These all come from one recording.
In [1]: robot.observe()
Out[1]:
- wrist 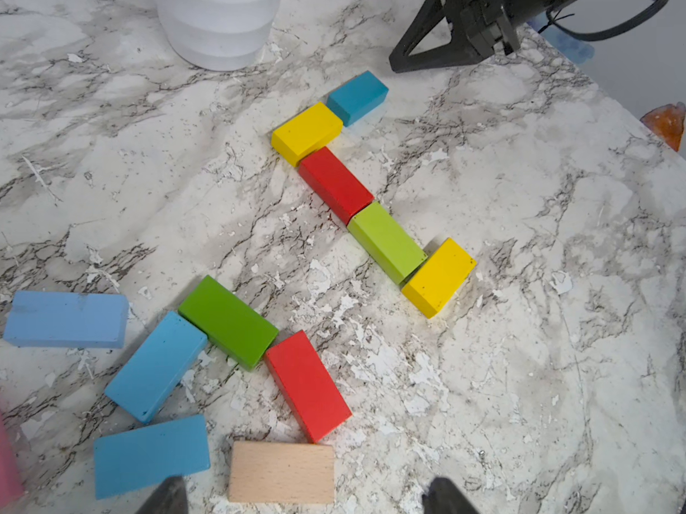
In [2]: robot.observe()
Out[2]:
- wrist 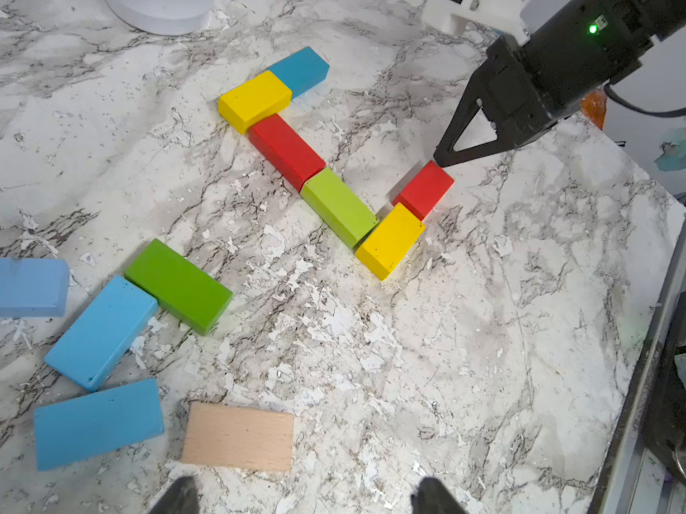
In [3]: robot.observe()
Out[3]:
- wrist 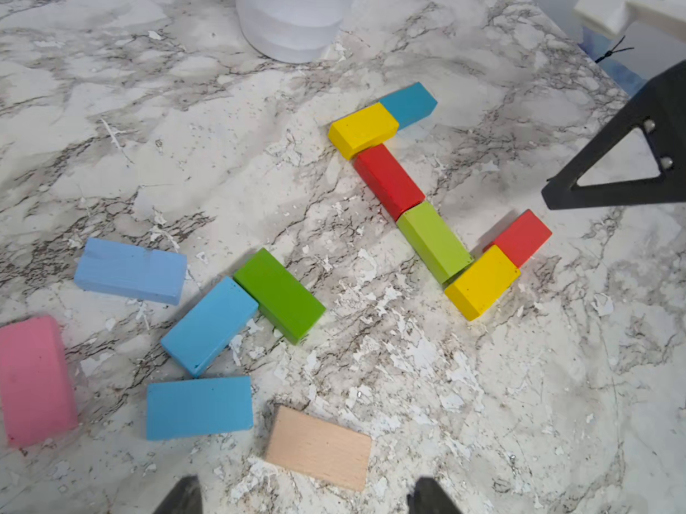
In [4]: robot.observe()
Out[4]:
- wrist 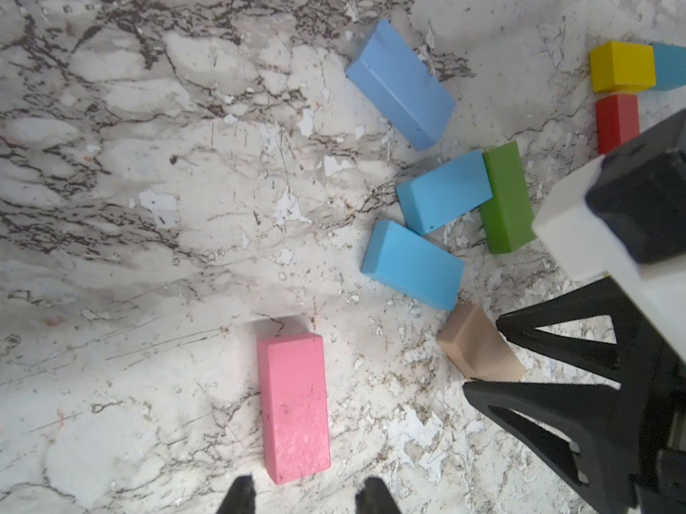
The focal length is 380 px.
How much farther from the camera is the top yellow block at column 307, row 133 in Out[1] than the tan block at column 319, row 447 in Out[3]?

101 mm.

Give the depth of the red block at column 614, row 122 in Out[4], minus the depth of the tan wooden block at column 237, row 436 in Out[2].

75 mm.

